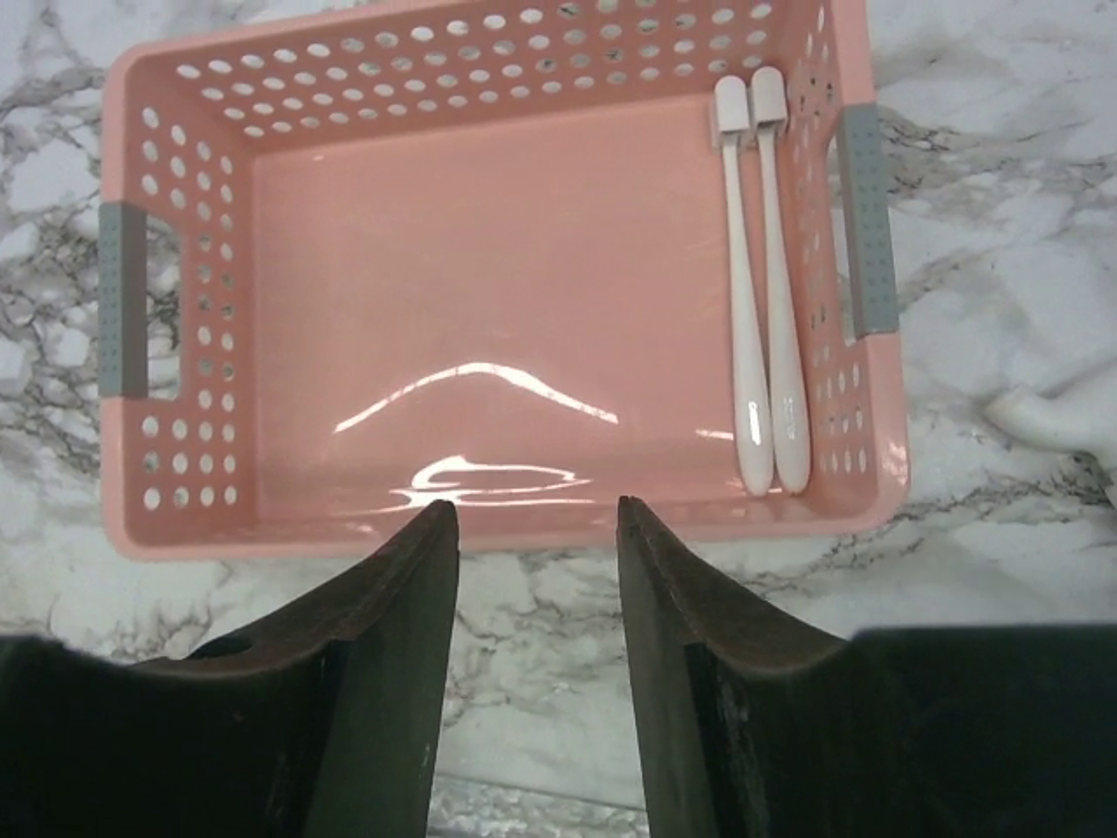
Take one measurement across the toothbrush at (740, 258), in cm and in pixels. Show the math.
Real span: about 18.5 cm
Endpoints: (728, 77), (757, 495)
Apparent span = sqrt((757 - 728)^2 + (495 - 77)^2) = 419 px
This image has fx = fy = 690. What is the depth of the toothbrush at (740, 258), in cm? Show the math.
Distance = focal length * real span / apparent span = 690 * 18.5 / 419 = 30.5 cm
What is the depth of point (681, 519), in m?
0.277
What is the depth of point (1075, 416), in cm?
27.1
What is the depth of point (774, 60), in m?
0.295
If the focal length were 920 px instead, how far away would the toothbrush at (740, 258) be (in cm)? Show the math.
Distance = focal length * real span / apparent span = 920 * 18.5 / 419 = 40.6 cm
